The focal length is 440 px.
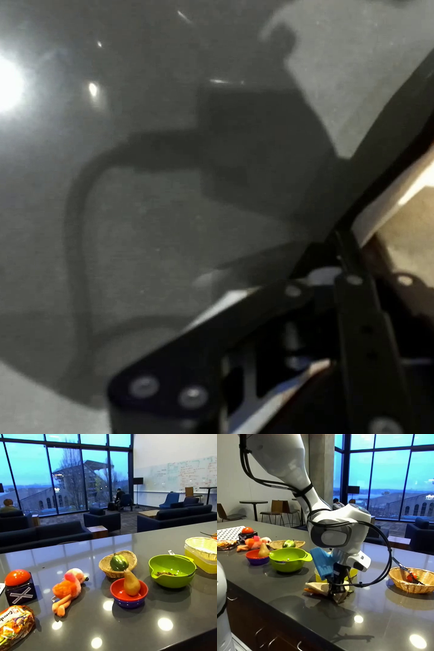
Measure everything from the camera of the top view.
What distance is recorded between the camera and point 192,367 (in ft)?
0.301

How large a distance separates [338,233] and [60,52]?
0.116 meters

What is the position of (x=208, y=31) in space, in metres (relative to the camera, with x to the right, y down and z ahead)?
(-0.003, -0.067, 0.162)

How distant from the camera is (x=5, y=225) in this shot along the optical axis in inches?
6.63

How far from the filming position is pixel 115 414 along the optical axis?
3.18 inches

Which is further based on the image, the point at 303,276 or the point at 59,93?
the point at 303,276

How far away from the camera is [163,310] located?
7.13 inches

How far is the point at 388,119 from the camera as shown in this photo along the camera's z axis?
0.571ft

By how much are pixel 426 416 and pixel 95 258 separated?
0.426 feet

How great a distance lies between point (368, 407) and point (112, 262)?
0.407 ft

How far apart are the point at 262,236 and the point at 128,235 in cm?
5.2

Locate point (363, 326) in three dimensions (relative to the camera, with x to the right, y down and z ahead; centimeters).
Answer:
(3.2, 2.4, 9.4)

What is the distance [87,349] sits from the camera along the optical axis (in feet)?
0.594

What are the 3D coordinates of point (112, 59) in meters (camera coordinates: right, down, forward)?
(-0.036, -0.055, 0.161)

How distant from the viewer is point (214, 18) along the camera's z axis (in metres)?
0.161

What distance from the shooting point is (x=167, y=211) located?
0.173 m

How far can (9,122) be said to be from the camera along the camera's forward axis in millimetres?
162

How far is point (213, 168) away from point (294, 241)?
0.147 feet

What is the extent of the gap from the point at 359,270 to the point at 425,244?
0.164 ft
